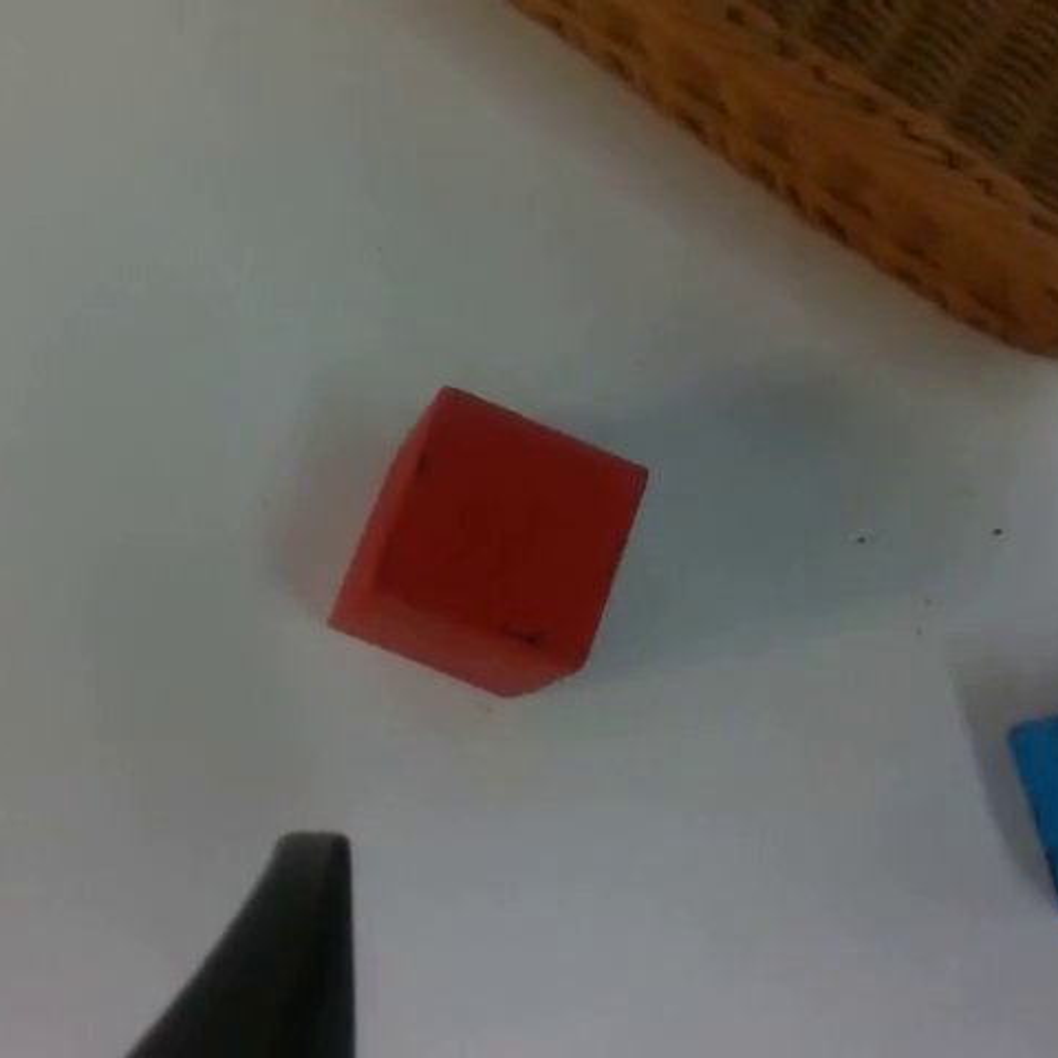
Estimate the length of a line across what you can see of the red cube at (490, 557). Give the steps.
Actual span ≈ 6.2 cm
Edge pixels: (444, 671), (544, 426)
Span in pixels = √((544 - 444)² + (671 - 426)²) = 265 px
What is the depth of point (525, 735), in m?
0.323
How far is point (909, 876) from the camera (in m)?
0.335
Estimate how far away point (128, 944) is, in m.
0.292
